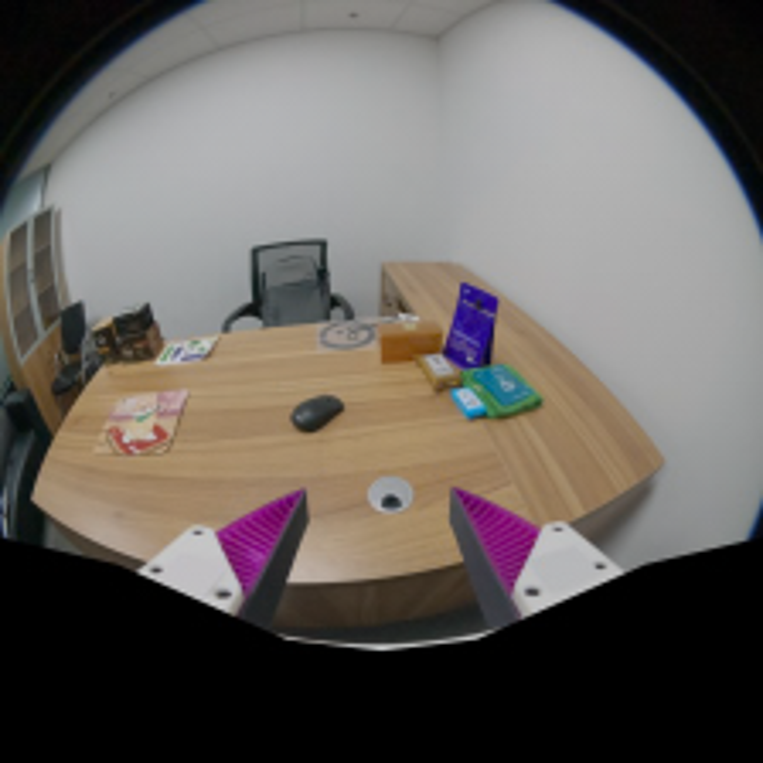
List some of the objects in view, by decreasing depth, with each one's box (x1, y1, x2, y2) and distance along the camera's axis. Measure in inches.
1. black mesh office chair: [221, 238, 354, 334], 53.9 in
2. white printed booklet: [157, 337, 218, 364], 30.1 in
3. orange cardboard box: [378, 320, 443, 364], 27.9 in
4. small blue packet: [443, 283, 497, 368], 26.8 in
5. small brown packet: [416, 354, 460, 392], 25.5 in
6. green packet: [463, 364, 542, 419], 23.5 in
7. small blue packet: [450, 388, 487, 419], 23.0 in
8. black computer mouse: [290, 395, 344, 433], 21.2 in

